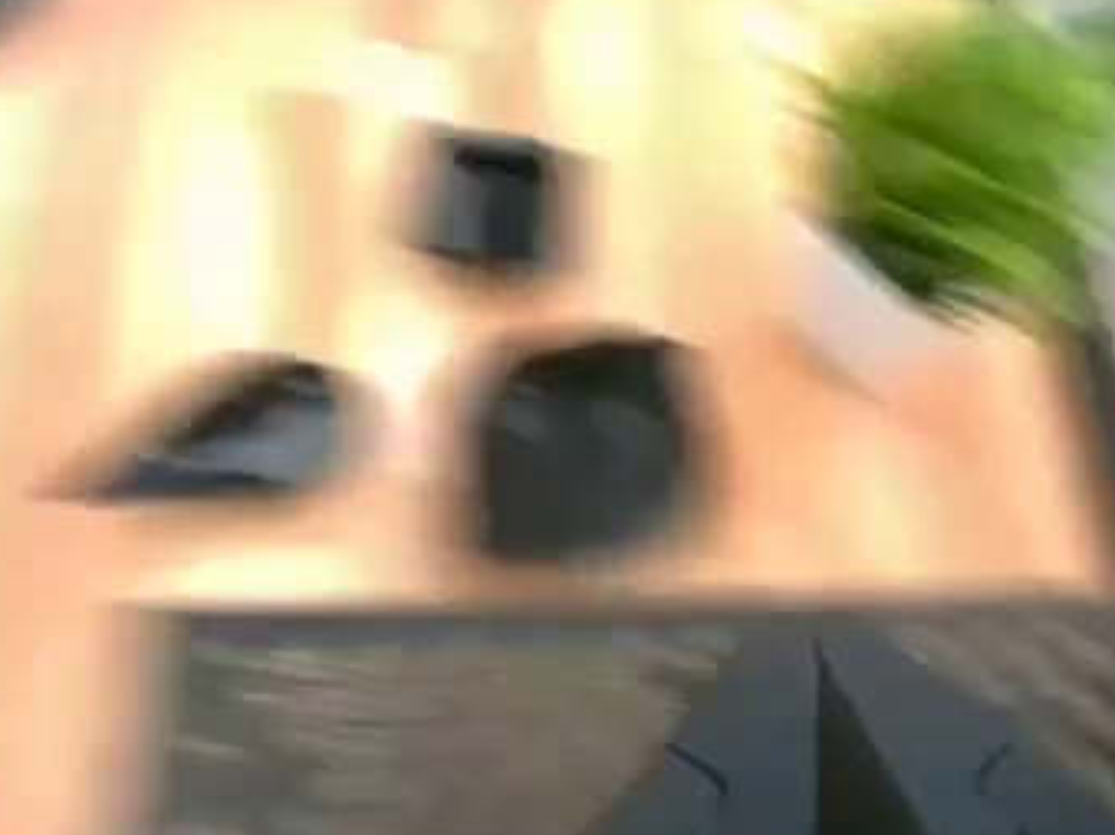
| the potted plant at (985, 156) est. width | 86 millimeters |
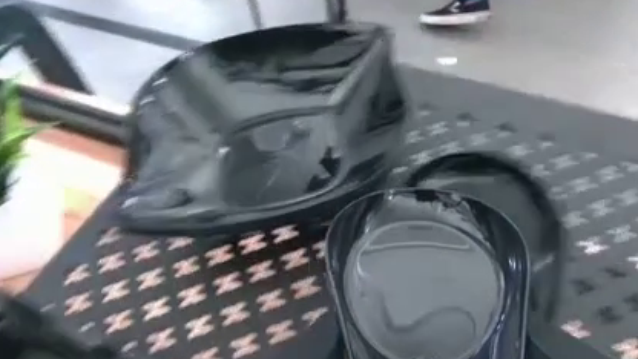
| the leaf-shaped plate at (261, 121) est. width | 89 millimeters |
